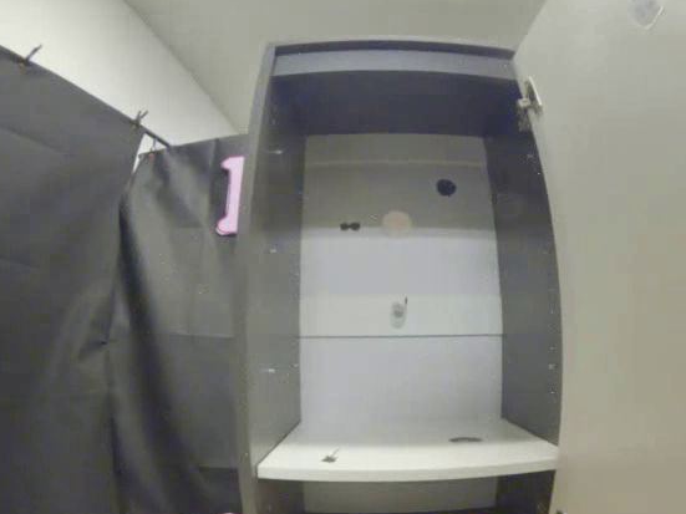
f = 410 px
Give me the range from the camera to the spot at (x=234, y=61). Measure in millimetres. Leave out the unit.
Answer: 2424
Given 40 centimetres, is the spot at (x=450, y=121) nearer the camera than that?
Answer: no
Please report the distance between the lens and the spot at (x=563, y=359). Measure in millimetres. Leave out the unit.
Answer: 394
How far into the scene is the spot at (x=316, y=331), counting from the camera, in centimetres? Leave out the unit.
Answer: 70.9
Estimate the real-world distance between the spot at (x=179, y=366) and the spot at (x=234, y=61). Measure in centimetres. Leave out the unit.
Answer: 241.3
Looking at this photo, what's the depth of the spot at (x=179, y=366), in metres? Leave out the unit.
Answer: 0.996
